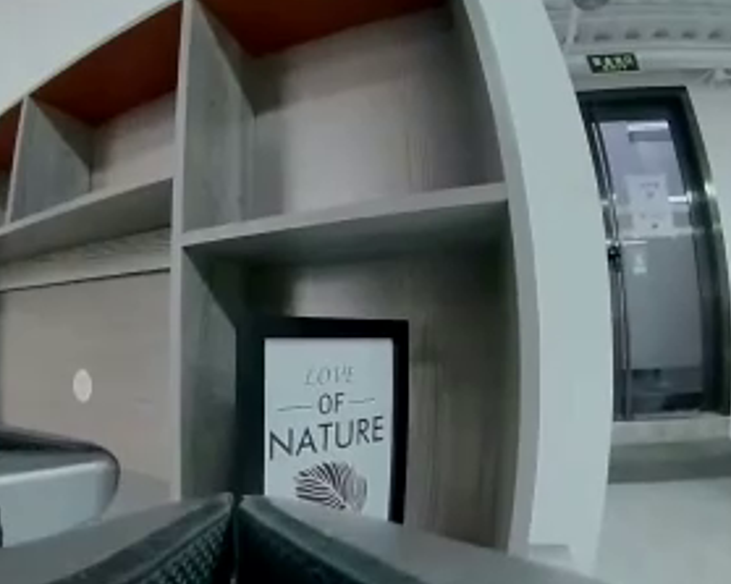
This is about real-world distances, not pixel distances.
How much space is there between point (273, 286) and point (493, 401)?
0.844 ft

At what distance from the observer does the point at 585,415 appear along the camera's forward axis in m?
0.40

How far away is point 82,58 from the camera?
1.334ft

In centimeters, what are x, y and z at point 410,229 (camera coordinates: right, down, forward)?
(3.6, -5.0, 32.7)

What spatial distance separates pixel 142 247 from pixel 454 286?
40.4 centimetres

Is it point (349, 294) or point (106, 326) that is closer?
point (349, 294)

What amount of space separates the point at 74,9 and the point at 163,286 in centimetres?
79.4

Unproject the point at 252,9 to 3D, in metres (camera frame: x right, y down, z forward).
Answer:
(-0.111, -0.338, 0.405)

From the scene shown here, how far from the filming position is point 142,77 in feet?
1.55

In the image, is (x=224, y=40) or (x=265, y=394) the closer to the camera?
(x=265, y=394)

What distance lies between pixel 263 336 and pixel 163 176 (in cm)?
19.9

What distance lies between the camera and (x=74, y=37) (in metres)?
0.64

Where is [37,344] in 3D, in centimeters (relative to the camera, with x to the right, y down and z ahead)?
(-58.2, 9.8, 55.3)

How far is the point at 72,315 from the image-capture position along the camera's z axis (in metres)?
0.53

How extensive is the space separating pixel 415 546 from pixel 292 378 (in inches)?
8.77

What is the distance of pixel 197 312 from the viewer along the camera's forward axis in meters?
0.34

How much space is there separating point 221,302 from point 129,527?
0.32m

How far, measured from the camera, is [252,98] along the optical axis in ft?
1.58

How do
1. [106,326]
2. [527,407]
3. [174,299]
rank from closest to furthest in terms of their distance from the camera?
1. [527,407]
2. [174,299]
3. [106,326]

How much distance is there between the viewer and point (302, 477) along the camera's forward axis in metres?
0.29

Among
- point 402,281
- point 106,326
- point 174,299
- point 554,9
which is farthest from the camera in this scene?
point 554,9

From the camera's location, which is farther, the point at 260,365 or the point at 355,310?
the point at 355,310

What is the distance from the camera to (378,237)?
347 millimetres
